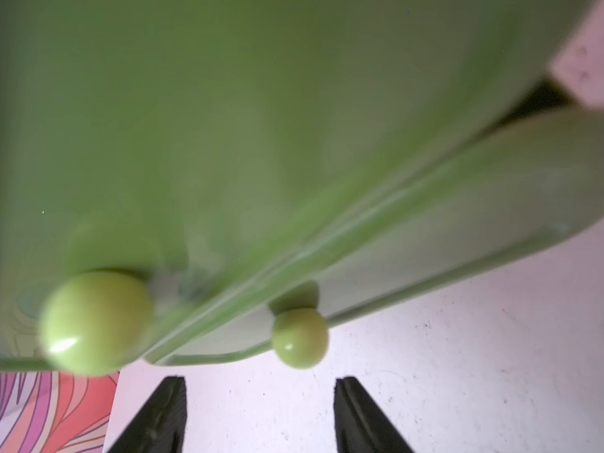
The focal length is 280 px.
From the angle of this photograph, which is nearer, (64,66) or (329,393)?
(64,66)

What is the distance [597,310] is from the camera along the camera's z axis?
0.460 ft

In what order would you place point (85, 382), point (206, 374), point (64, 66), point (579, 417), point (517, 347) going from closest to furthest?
point (64, 66) → point (579, 417) → point (517, 347) → point (206, 374) → point (85, 382)

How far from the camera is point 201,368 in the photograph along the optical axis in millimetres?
349

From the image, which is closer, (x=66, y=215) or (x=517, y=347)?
(x=66, y=215)

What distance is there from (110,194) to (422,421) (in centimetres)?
19.5

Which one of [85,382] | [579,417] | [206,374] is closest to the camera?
[579,417]

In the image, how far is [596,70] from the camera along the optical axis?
170mm

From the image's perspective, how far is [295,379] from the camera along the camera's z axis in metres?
0.240

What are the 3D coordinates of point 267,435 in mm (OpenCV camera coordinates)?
(-31, 173, 242)

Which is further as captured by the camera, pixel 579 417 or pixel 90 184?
pixel 579 417

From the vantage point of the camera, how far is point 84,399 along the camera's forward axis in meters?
0.553

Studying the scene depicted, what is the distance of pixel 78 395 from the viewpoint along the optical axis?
55.0cm

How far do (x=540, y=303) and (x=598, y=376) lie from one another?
0.103 feet

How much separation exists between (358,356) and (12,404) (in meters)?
0.702

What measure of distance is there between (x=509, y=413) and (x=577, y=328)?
0.048 m

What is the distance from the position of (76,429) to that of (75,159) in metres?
0.784

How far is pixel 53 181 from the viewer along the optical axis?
39 millimetres

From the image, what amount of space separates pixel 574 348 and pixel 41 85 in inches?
7.88

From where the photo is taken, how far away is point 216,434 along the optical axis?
0.947 feet

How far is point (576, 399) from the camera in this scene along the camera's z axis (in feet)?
0.444

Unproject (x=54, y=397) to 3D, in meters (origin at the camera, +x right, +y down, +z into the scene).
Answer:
(-0.522, 0.338, 0.520)

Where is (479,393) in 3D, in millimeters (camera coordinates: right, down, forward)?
(91, 81, 157)
